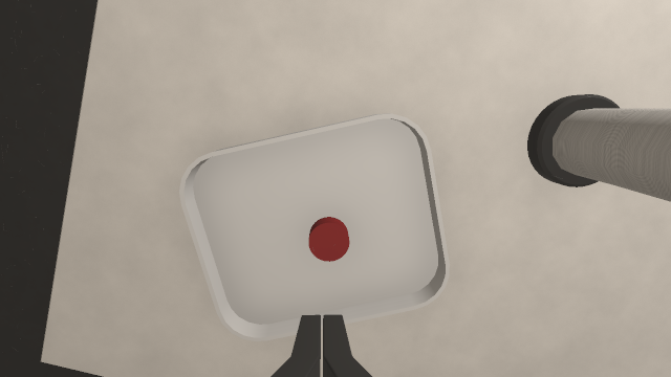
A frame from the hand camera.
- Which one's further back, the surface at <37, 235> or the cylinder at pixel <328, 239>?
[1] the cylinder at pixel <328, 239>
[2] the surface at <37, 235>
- 2
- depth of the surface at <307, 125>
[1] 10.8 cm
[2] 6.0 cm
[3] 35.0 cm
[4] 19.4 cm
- 3
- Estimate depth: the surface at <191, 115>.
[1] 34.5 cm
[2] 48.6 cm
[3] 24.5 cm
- 1
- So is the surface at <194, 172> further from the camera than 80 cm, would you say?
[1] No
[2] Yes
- 1
